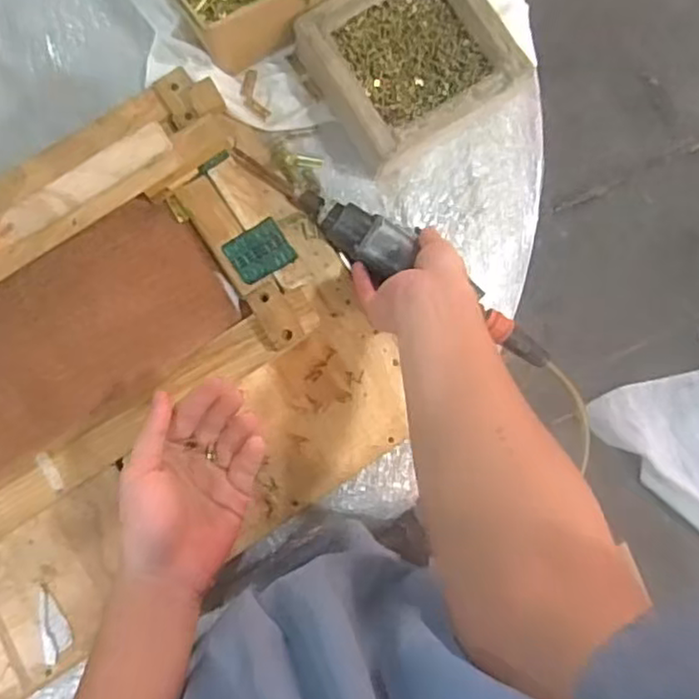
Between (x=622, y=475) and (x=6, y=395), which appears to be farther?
(x=622, y=475)

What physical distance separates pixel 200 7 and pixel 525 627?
1.931 ft

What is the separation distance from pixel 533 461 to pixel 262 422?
320 mm

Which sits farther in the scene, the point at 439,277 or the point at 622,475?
the point at 622,475

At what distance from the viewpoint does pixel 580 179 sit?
1.502 m

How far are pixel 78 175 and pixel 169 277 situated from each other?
12.1 cm

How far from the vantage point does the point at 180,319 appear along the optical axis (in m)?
0.601

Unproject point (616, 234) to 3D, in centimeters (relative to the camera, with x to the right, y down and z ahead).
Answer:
(57.4, -25.8, 148.9)

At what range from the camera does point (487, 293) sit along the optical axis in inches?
27.28

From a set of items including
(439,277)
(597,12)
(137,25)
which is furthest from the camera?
(597,12)

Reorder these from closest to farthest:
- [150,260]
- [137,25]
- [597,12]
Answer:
1. [150,260]
2. [137,25]
3. [597,12]

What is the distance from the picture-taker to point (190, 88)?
59.2 centimetres

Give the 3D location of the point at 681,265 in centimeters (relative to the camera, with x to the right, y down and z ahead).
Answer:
(69.8, -18.8, 147.3)

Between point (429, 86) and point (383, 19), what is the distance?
0.081m

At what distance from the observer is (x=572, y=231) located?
4.964ft

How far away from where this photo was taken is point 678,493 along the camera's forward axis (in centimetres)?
148.0

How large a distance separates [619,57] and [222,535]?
1436 mm

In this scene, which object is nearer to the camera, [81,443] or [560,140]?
[81,443]

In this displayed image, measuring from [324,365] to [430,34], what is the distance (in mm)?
343

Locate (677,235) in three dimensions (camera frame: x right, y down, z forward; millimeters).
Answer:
(692, -250, 1468)

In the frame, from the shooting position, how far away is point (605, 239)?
149.2 centimetres

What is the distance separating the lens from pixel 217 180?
61.1 centimetres

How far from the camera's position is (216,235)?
2.004ft
